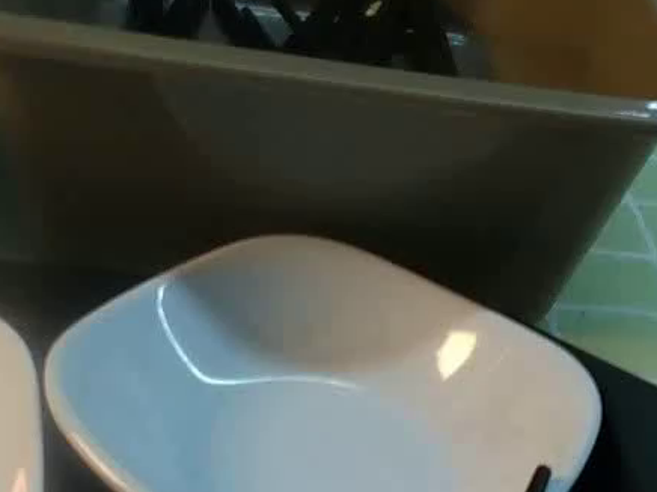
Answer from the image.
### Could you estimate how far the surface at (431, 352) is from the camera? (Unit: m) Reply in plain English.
The depth of the surface at (431, 352) is 0.371 m.

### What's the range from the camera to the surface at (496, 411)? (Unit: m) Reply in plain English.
The surface at (496, 411) is at a depth of 0.349 m.

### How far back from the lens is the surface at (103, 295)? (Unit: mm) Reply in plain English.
The range from the camera to the surface at (103, 295) is 392 mm.

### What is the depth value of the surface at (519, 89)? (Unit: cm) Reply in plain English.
The z-distance from the camera to the surface at (519, 89) is 35.5 cm.

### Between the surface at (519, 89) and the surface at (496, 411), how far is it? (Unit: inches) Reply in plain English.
The real-world distance between the surface at (496, 411) and the surface at (519, 89) is approximately 3.3 in.

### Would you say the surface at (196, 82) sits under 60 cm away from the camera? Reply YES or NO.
YES

